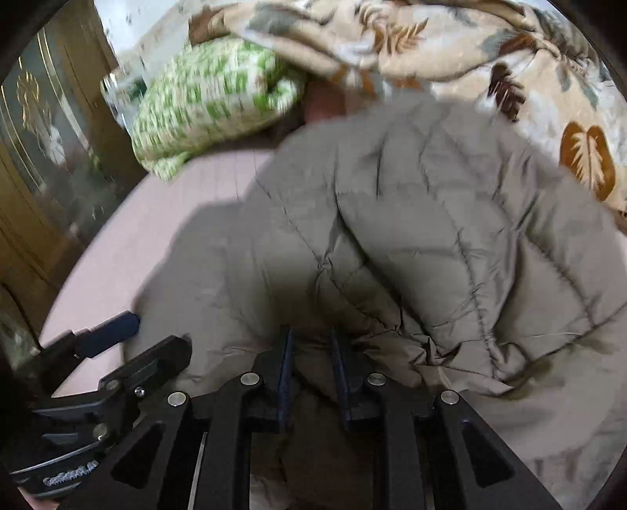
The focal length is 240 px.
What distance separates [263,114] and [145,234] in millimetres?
280

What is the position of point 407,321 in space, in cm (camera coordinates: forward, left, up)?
(10.6, -4.7, -2.4)

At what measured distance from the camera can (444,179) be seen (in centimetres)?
9.6

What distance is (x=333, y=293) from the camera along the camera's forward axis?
0.396ft

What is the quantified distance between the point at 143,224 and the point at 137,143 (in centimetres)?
26.2

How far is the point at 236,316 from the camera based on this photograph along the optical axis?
0.13 meters

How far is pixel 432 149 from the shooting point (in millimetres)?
105

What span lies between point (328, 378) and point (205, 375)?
0.07 m

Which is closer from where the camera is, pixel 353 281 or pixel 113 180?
pixel 353 281

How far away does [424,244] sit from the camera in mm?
95

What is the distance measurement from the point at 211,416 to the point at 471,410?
0.274 ft

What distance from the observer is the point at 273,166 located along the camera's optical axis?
15.9 cm

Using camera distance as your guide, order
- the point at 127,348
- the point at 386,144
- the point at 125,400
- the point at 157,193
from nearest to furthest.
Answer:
1. the point at 125,400
2. the point at 386,144
3. the point at 127,348
4. the point at 157,193

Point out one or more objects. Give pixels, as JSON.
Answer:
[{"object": "wooden glass-fronted cabinet", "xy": [47, 165]}]

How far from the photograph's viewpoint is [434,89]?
19.9cm

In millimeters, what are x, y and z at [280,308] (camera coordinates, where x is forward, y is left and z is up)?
(123, 15, -20)

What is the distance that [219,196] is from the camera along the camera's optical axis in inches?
13.43

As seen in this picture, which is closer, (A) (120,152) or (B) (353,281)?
(B) (353,281)
